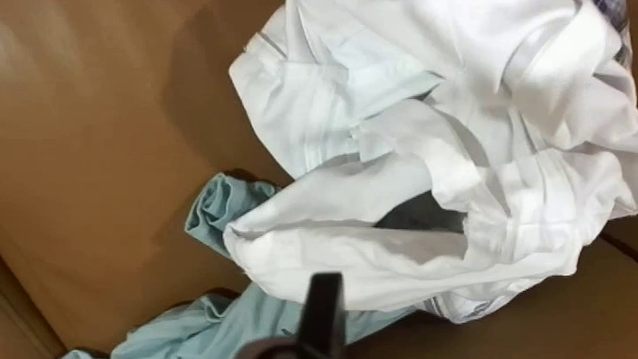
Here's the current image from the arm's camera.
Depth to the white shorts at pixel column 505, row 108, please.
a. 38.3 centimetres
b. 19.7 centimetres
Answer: a
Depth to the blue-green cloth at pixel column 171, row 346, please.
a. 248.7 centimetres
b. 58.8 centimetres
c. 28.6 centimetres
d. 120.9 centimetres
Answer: b
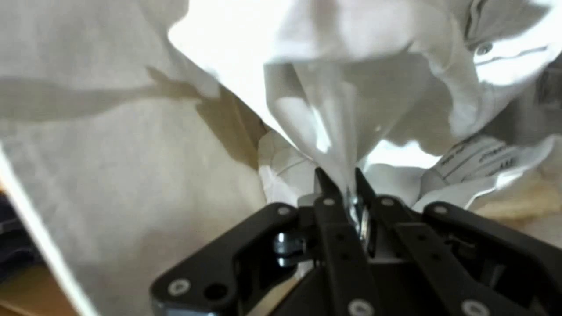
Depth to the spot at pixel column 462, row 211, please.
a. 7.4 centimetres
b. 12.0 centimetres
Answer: b
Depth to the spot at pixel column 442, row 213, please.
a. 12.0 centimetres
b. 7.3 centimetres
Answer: a
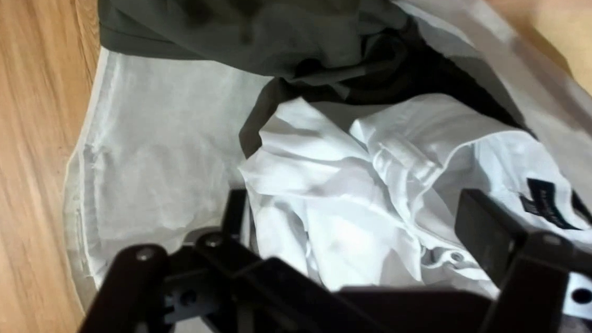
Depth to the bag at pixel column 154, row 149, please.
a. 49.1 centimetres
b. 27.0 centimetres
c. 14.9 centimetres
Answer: b
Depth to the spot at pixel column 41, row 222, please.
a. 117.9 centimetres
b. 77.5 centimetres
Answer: a
